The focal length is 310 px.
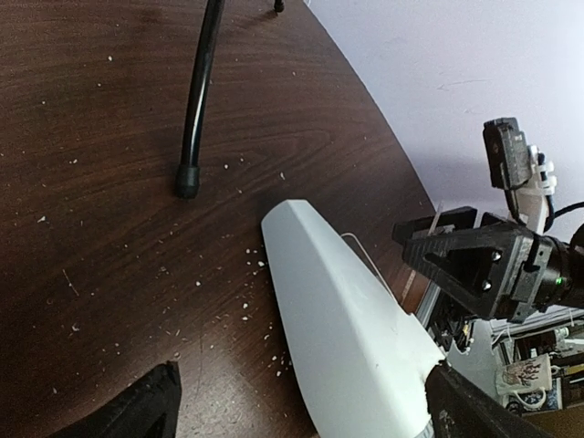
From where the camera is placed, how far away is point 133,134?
0.21 meters

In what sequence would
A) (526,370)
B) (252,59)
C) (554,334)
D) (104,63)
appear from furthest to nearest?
(554,334) → (526,370) → (252,59) → (104,63)

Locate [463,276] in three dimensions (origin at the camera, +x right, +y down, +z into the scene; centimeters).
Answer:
(11.3, 3.4, 19.1)

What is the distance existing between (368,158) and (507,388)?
0.63 meters

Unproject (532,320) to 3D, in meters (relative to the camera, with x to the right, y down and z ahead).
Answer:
(0.574, 0.229, 0.587)

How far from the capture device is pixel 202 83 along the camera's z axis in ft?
0.63

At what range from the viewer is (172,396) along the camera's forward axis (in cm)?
8.8

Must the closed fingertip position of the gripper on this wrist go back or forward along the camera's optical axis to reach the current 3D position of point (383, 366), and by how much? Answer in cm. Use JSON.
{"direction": "forward", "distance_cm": 8.6}

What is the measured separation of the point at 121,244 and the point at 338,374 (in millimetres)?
169

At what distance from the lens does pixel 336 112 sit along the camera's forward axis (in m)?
0.45

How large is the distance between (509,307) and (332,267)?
13.3cm

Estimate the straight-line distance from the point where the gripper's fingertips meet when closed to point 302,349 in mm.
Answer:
125

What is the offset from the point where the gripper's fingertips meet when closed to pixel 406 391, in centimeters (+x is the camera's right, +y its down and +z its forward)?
(6.8, 5.4, 8.0)

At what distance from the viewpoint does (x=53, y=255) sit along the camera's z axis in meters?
0.14

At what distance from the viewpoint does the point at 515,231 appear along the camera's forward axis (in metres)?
0.17

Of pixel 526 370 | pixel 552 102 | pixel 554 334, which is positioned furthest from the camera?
pixel 554 334

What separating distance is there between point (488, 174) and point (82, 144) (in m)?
0.69

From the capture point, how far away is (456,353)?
17.96 inches

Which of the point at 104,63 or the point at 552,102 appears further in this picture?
the point at 552,102

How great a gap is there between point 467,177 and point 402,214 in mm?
248

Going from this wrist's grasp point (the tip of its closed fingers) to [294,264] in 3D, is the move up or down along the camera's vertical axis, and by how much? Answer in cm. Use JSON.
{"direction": "up", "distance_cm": 2.5}

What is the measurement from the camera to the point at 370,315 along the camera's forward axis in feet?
0.67

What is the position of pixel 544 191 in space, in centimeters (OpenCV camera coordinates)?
(18.6, -2.8, 18.2)

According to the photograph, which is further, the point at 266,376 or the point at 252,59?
the point at 252,59

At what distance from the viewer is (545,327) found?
0.55m

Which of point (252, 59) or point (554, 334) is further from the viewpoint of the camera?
point (554, 334)

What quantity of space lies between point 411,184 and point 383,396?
46.3 cm
